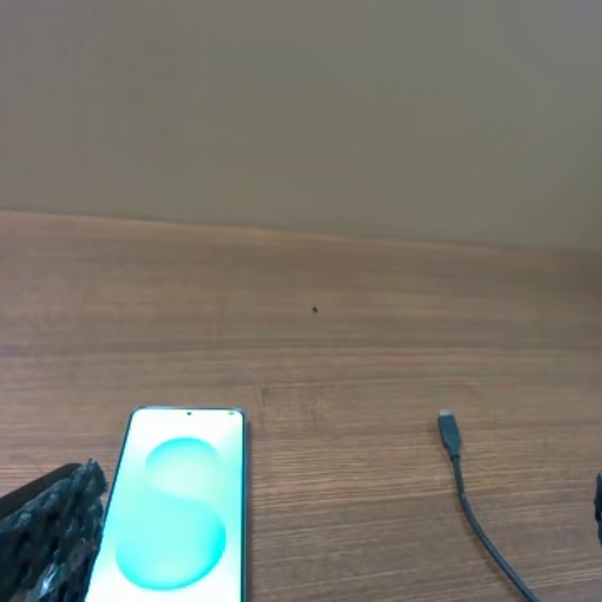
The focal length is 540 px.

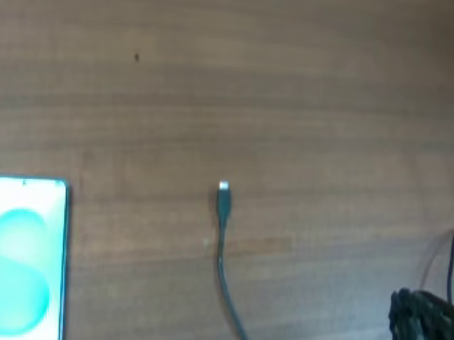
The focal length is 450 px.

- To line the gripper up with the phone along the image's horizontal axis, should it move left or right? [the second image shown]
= left
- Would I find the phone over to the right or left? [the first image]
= left
